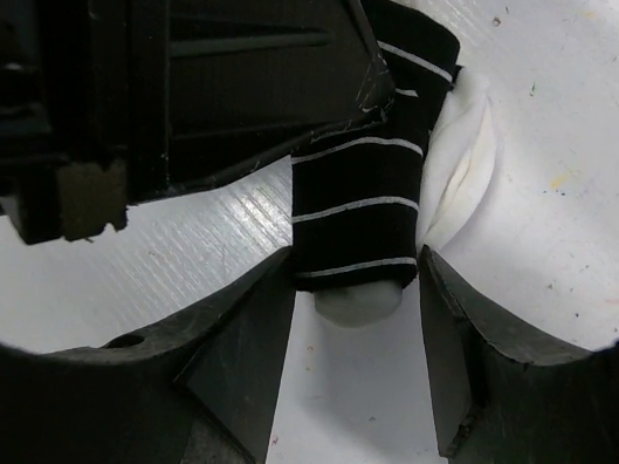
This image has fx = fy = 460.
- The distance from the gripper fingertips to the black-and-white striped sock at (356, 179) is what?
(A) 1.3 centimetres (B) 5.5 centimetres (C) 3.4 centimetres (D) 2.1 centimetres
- (C)
